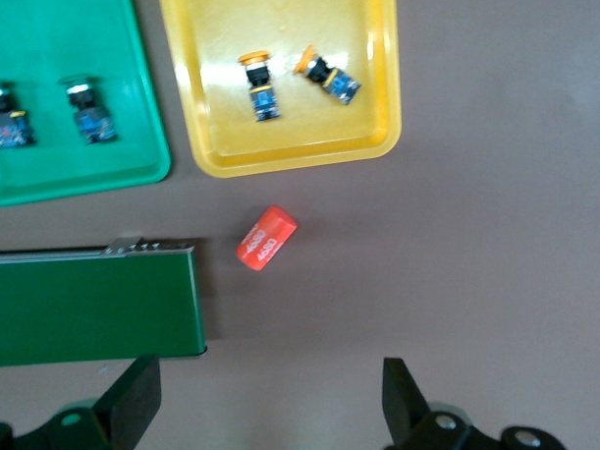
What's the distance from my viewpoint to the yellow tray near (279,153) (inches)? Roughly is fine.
20 inches
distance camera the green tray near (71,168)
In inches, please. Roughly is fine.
20 inches
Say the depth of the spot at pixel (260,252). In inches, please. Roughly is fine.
20 inches
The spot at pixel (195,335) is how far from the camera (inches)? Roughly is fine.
20 inches
